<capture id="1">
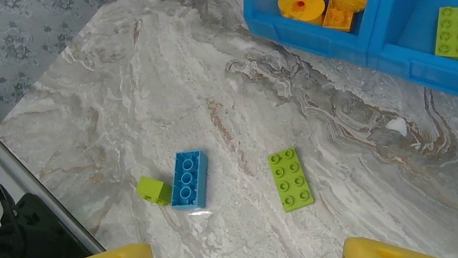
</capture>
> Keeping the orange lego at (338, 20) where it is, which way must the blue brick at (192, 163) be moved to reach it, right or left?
right
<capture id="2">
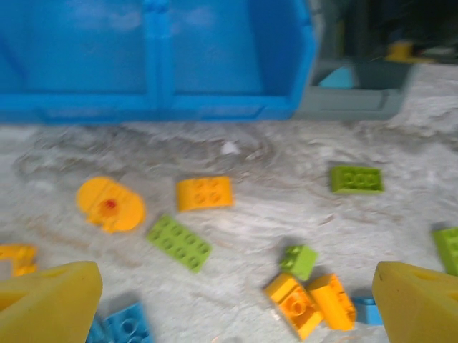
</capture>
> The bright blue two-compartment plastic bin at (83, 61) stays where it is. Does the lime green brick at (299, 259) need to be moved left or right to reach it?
left
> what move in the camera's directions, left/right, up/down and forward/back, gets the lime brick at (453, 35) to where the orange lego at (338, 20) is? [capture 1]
107 mm to the left, then 31 mm up, then 48 mm forward
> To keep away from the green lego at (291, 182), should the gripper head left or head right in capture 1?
left
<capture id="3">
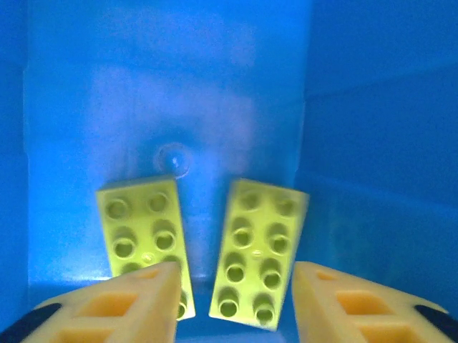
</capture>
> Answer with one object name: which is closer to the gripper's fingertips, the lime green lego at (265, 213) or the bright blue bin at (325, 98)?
the lime green lego
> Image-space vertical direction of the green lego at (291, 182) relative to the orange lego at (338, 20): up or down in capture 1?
down
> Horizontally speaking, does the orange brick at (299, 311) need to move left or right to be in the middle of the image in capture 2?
left
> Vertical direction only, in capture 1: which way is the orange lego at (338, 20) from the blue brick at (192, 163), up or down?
up
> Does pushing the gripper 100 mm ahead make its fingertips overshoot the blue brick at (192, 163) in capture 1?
nope
